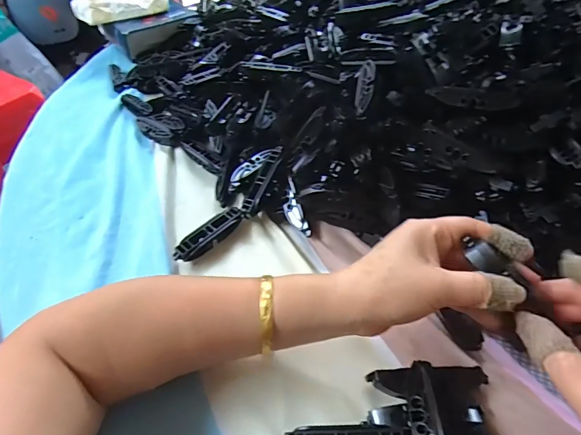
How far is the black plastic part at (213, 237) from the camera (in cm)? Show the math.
Edge pixels: (175, 259), (242, 210)
True size ~ 8.1 cm
Size in the image = sqrt((242 - 175)**2 + (259 - 210)**2) = 83 px
Focal length ~ 390 px
Depth = focal length * true size / size in the image = 390 * 8.1 / 83 = 38.1 cm
